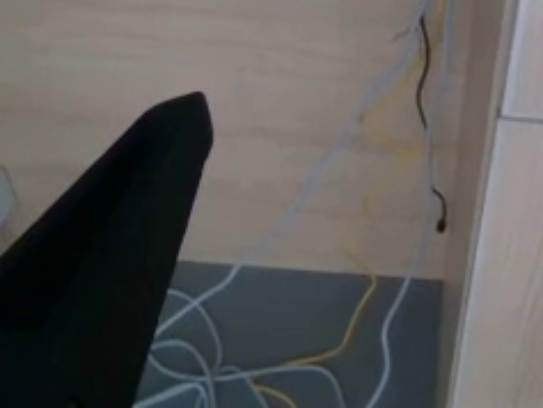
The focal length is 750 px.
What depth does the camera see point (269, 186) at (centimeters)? ~114.5cm
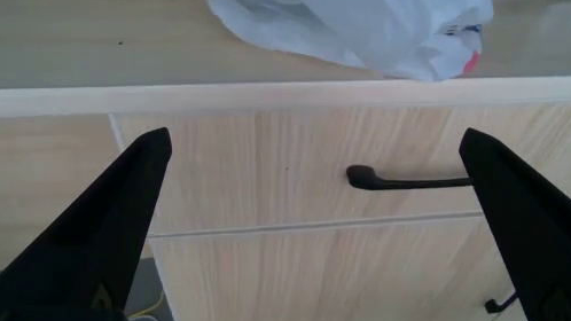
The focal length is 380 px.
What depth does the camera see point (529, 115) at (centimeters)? ~26.1cm
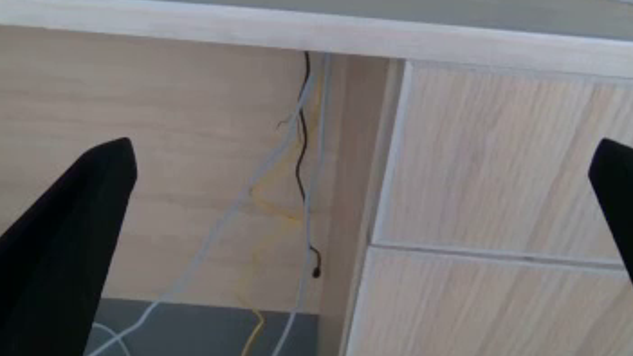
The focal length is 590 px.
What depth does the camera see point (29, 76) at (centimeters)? ~82.7cm
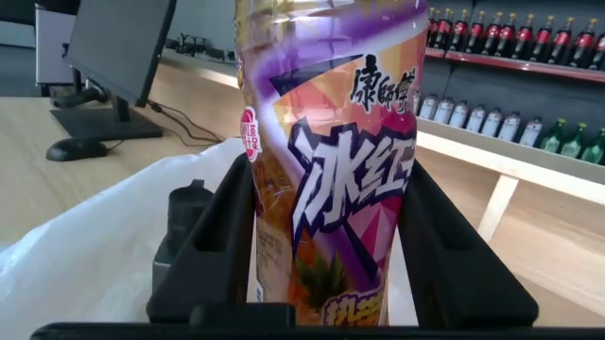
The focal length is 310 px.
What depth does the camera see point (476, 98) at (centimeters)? ~168.0cm
